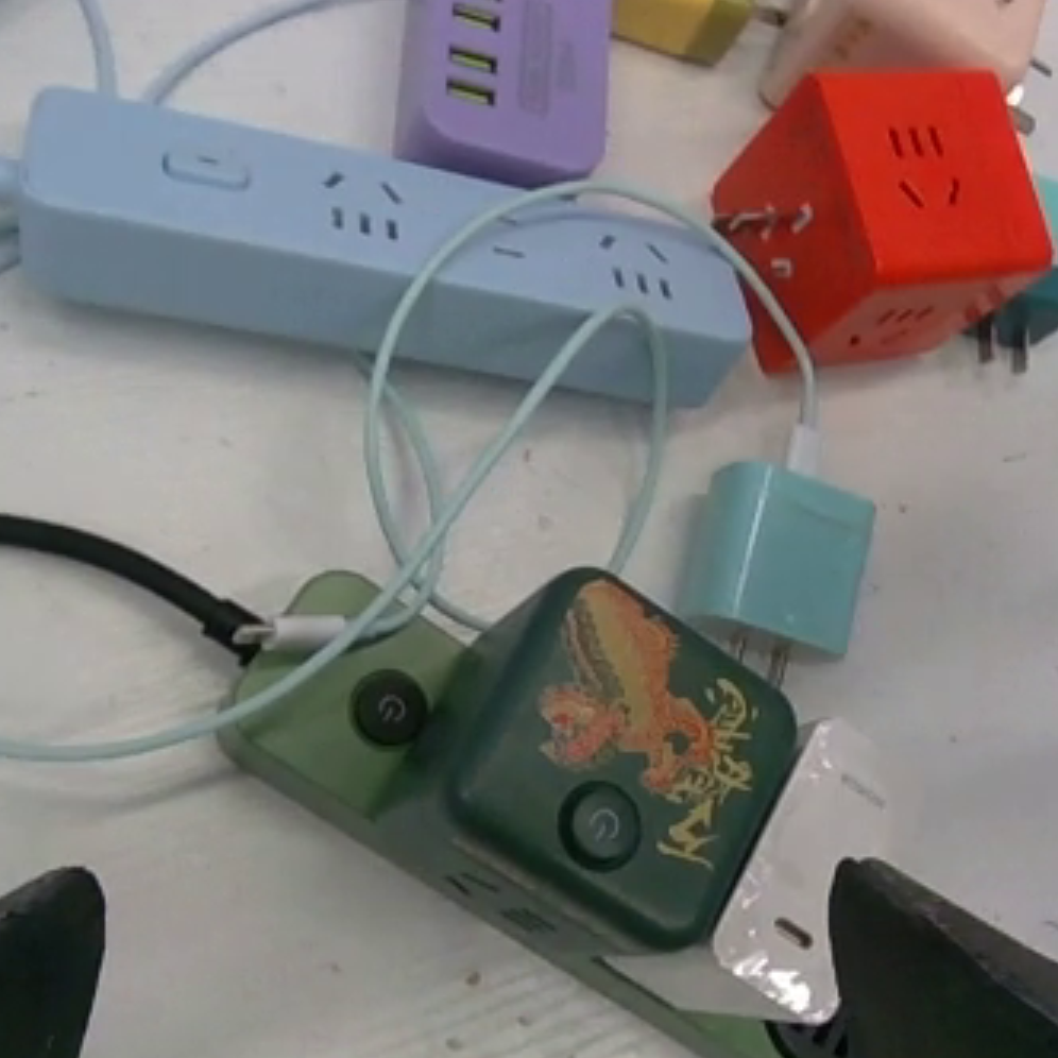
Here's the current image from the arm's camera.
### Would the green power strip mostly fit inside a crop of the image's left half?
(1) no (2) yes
(2)

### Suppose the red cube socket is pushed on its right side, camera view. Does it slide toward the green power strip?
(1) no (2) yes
(2)

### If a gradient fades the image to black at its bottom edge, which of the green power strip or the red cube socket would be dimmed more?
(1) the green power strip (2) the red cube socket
(1)

